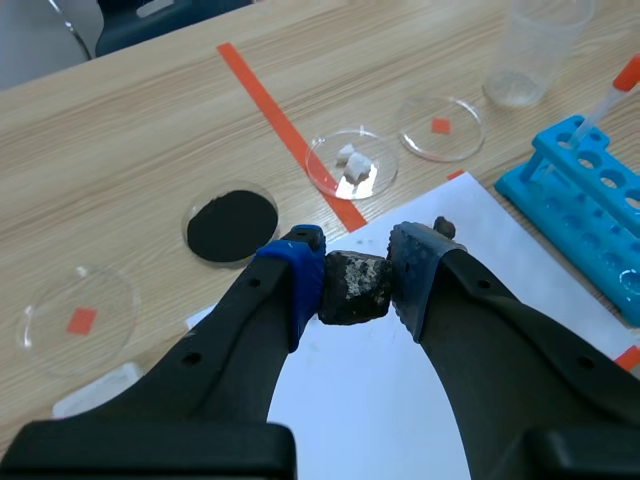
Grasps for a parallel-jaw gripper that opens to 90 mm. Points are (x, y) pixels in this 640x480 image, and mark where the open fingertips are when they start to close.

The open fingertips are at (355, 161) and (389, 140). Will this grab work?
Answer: No

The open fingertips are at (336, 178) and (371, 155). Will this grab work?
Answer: Yes

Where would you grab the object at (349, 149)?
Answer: [[332, 149], [376, 181]]

